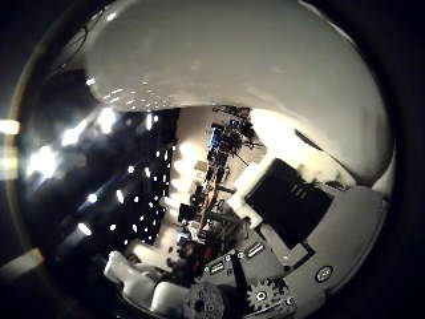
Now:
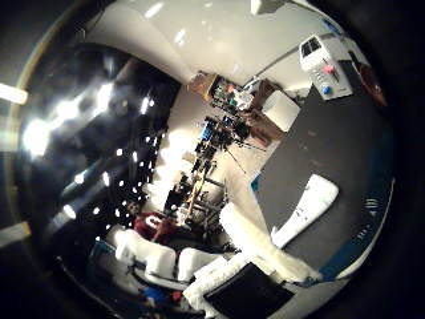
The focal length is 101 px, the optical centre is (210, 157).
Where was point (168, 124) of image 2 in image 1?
[177, 136]
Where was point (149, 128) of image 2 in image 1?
[158, 142]
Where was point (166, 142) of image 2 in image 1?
[178, 155]
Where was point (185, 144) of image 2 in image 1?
[197, 154]
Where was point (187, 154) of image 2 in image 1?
[200, 164]
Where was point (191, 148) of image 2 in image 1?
[203, 157]
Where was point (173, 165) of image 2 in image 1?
[187, 176]
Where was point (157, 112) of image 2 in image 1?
[163, 126]
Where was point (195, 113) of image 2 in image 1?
[201, 121]
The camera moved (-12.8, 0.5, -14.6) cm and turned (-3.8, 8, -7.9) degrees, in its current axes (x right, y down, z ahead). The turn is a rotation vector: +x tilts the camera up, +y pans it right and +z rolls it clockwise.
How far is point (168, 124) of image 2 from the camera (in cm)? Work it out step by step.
Match in image 1: (177, 136)
Lens distortion: small
Without the rotation = (177, 136) rotated by (3.8, -8, 7.9) degrees = (164, 122)
Shift in x = 164 - 168 = -4 px, too small to triangulate
Estimated depth ~ 612.0 cm
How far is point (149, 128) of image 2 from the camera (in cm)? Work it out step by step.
Match in image 1: (158, 142)
Lens distortion: too large to triangulate
Estimated depth ~ 471.5 cm
